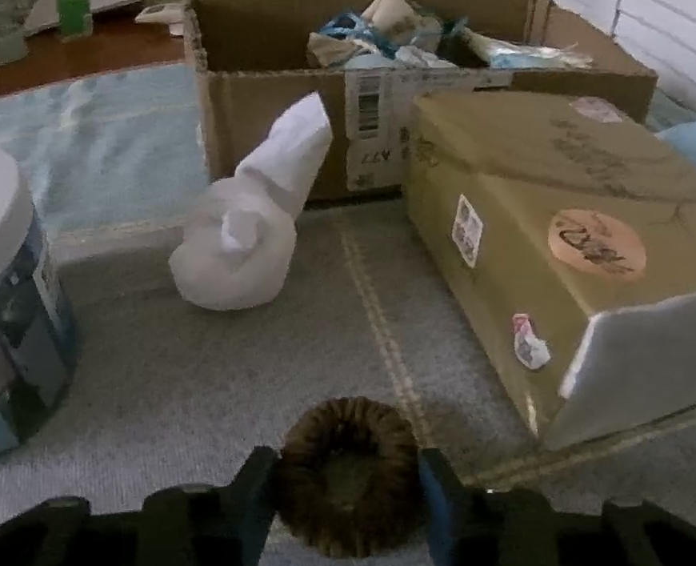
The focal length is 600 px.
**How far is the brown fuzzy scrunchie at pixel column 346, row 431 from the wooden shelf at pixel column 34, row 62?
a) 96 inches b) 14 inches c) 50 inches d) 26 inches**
d) 26 inches

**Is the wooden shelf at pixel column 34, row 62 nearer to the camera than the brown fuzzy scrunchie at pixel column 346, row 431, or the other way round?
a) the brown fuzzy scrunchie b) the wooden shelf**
a) the brown fuzzy scrunchie

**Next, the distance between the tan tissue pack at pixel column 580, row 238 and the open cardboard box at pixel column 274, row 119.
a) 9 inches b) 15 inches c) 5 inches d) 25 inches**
c) 5 inches

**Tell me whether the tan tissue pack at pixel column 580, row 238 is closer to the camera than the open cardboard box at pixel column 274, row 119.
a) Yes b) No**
a) Yes

